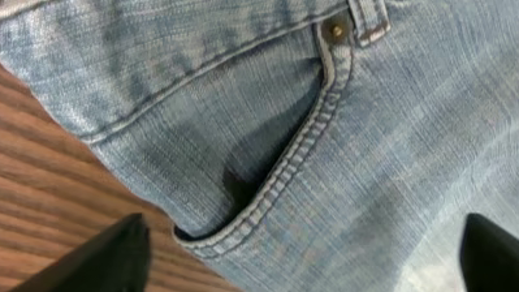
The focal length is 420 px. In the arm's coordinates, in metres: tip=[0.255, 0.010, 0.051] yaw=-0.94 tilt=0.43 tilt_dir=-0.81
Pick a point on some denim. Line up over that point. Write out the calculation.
Denim: at (362, 44)
Spot straight below the gripper: (236, 122)
Offset right in the picture ≈ 0.049 m
Offset up in the picture ≈ 0.021 m
Picture right, in the arm's axes = (cos(yaw), sin(yaw)) = (cos(-0.94), sin(-0.94)) = (0.590, -0.808)
Picture up, in the arm's axes = (-sin(yaw), cos(yaw)) = (0.808, 0.590)
Move = offset right · picture right + offset up · picture up = 0.049 · (0.590, -0.808) + 0.021 · (0.808, 0.590) = (0.046, -0.027) m
Goal = tip + move = (0.255, 0.010) + (0.046, -0.027) = (0.301, -0.017) m
Distance to move = √(0.046² + (-0.027)²) = 0.053 m
Lined up before moving (within 0.02 m)? 0.053 ≥ 0.02, so no
